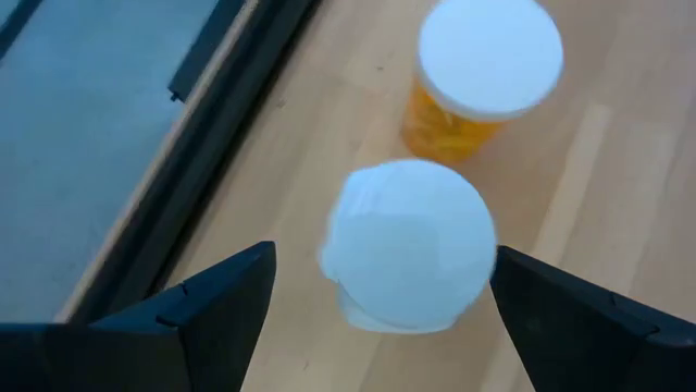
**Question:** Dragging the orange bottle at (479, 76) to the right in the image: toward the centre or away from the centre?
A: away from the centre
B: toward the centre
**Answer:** A

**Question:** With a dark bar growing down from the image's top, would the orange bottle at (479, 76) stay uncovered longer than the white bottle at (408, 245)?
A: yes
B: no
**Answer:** B

